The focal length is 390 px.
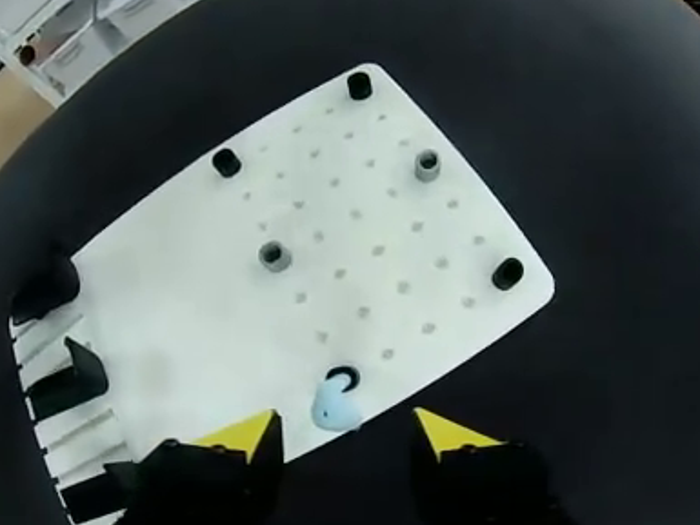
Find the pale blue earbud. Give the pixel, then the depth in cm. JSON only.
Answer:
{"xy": [337, 400], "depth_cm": 14.4}

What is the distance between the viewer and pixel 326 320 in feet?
0.533

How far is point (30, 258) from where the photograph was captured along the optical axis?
212 millimetres

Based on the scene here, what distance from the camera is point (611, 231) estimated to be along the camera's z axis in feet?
0.524

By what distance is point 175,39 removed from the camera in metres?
0.248

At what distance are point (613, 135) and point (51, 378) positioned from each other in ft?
1.094

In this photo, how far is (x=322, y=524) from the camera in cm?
14.2

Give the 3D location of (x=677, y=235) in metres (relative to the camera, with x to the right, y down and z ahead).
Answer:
(0.177, -0.017, 0.152)

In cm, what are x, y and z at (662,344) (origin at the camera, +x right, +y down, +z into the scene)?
(15.3, 3.9, 13.9)

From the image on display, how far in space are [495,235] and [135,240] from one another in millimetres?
184

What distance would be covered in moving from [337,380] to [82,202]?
210 millimetres

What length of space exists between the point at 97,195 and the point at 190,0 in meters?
1.473

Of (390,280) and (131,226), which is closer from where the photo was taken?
(390,280)

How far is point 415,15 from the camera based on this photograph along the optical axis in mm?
216

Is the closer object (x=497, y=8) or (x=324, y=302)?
(x=324, y=302)

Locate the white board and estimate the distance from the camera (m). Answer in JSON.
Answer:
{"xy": [397, 242], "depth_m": 0.168}

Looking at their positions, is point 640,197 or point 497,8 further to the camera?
point 497,8

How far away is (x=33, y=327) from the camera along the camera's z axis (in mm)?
184

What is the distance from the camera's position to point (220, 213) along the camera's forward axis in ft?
0.605
